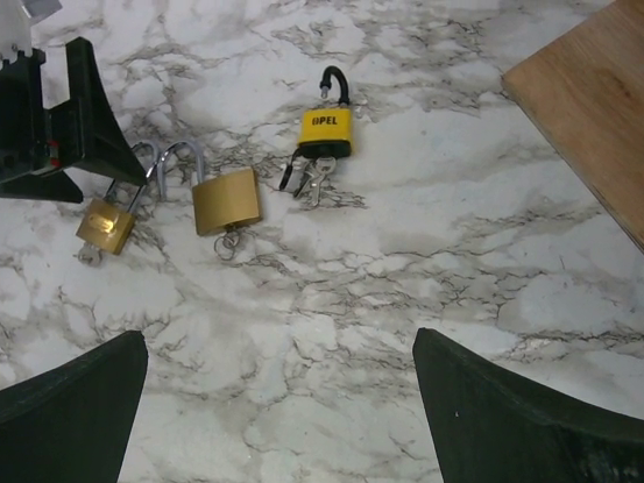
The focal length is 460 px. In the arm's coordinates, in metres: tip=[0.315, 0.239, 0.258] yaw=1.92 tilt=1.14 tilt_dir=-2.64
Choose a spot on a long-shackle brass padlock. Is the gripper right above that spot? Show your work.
Long-shackle brass padlock: pixel (106, 225)
Spot straight below the gripper: (384, 372)
Offset right in the image ~ -0.272 m
Offset up in the image ~ 0.156 m
Image right, in the arm's axes = (cos(yaw), sin(yaw)) = (cos(1.92), sin(1.92)) = (-0.342, 0.940)
Image up, in the arm's axes = (-sin(yaw), cos(yaw)) = (-0.940, -0.342)
Move = offset right * image right + offset up * image up = -0.272 * (-0.342, 0.940) + 0.156 * (-0.940, -0.342) = (-0.054, -0.309) m
Goal = tip + move = (0.315, 0.239) + (-0.054, -0.309) = (0.261, -0.070) m
Distance to move = sqrt((-0.054)**2 + (-0.309)**2) = 0.314 m
Lined up (within 0.02 m)? 0.314 >= 0.02, so no
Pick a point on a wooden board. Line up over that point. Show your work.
Wooden board: pixel (593, 89)
Spot straight below the gripper: (384, 372)
Offset right in the image ~ 0.176 m
Offset up in the image ~ 0.208 m
Image right, in the arm's axes = (cos(yaw), sin(yaw)) = (cos(1.92), sin(1.92)) = (-0.342, 0.940)
Image up, in the arm's axes = (-sin(yaw), cos(yaw)) = (-0.940, -0.342)
Move = offset right * image right + offset up * image up = 0.176 * (-0.342, 0.940) + 0.208 * (-0.940, -0.342) = (-0.256, 0.094) m
Goal = tip + move = (0.315, 0.239) + (-0.256, 0.094) = (0.059, 0.333) m
Distance to move = sqrt((-0.256)**2 + 0.094**2) = 0.273 m
Lined up before the move (within 0.02 m)? 0.273 >= 0.02, so no
